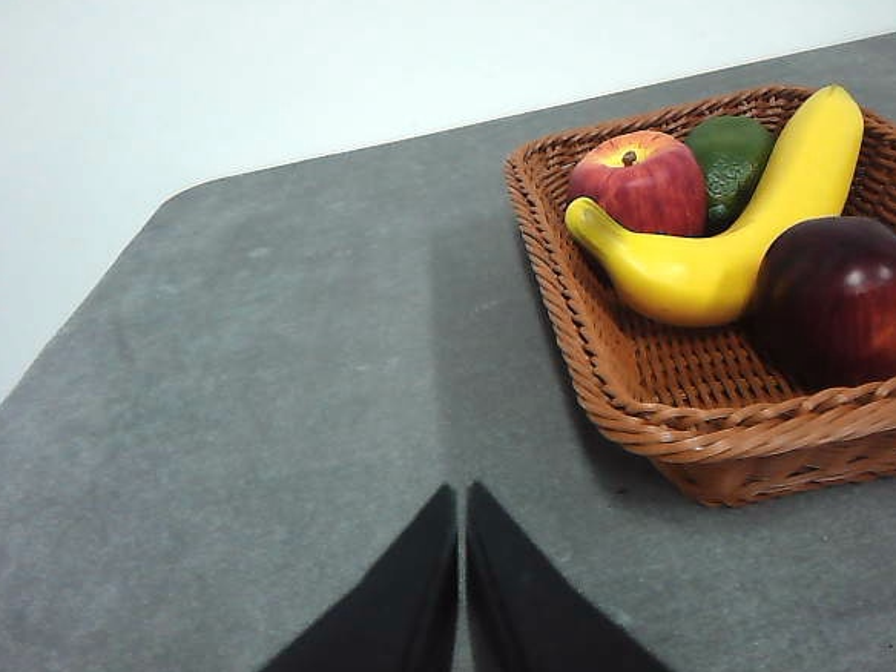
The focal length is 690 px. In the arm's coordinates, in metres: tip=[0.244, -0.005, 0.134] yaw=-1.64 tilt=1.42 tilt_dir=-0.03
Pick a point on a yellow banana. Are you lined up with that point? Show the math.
Yellow banana: pixel (743, 221)
Spot straight below the gripper: below the picture
Gap right in the picture: about 0.119 m
Gap up in the picture: about 0.213 m
Picture right, in the arm's axes = (cos(yaw), sin(yaw)) = (cos(-1.64), sin(-1.64)) = (-0.069, -0.998)
Picture up, in the arm's axes = (-sin(yaw), cos(yaw)) = (0.998, -0.069)
Move = gap right * picture right + gap up * picture up = 0.119 * (-0.069, -0.998) + 0.213 * (0.998, -0.069) = (0.204, -0.133) m
Target = tip + move = (0.244, -0.005) + (0.204, -0.133) = (0.448, -0.138) m
Distance to move = sqrt(0.204^2 + (-0.133)^2) = 0.244 m
Lined up (within 0.02 m)? 0.244 >= 0.02, so no
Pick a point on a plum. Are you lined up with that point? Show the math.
Plum: pixel (838, 299)
Spot straight below the gripper: below the picture
Gap right in the picture: about 0.124 m
Gap up in the picture: about 0.131 m
Picture right, in the arm's axes = (cos(yaw), sin(yaw)) = (cos(-1.64), sin(-1.64)) = (-0.069, -0.998)
Picture up, in the arm's axes = (-sin(yaw), cos(yaw)) = (0.998, -0.069)
Move = gap right * picture right + gap up * picture up = 0.124 * (-0.069, -0.998) + 0.131 * (0.998, -0.069) = (0.122, -0.133) m
Target = tip + move = (0.244, -0.005) + (0.122, -0.133) = (0.366, -0.138) m
Distance to move = sqrt(0.122^2 + (-0.133)^2) = 0.180 m
Lined up (within 0.02 m)? 0.180 >= 0.02, so no
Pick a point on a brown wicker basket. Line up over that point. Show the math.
Brown wicker basket: pixel (681, 413)
Spot straight below the gripper: below the picture
Gap right in the picture: about 0.055 m
Gap up in the picture: about 0.077 m
Picture right, in the arm's axes = (cos(yaw), sin(yaw)) = (cos(-1.64), sin(-1.64)) = (-0.069, -0.998)
Picture up, in the arm's axes = (-sin(yaw), cos(yaw)) = (0.998, -0.069)
Move = gap right * picture right + gap up * picture up = 0.055 * (-0.069, -0.998) + 0.077 * (0.998, -0.069) = (0.073, -0.060) m
Target = tip + move = (0.244, -0.005) + (0.073, -0.060) = (0.317, -0.065) m
Distance to move = sqrt(0.073^2 + (-0.060)^2) = 0.094 m
Already lined up (within 0.02 m)? 0.094 >= 0.02, so no
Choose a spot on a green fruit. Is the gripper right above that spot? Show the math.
Green fruit: pixel (731, 158)
Spot straight below the gripper: below the picture
Gap right in the picture: about 0.135 m
Gap up in the picture: about 0.279 m
Picture right, in the arm's axes = (cos(yaw), sin(yaw)) = (cos(-1.64), sin(-1.64)) = (-0.069, -0.998)
Picture up, in the arm's axes = (-sin(yaw), cos(yaw)) = (0.998, -0.069)
Move = gap right * picture right + gap up * picture up = 0.135 * (-0.069, -0.998) + 0.279 * (0.998, -0.069) = (0.269, -0.154) m
Target = tip + move = (0.244, -0.005) + (0.269, -0.154) = (0.513, -0.159) m
Distance to move = sqrt(0.269^2 + (-0.154)^2) = 0.310 m
Lined up (within 0.02 m)? 0.310 >= 0.02, so no
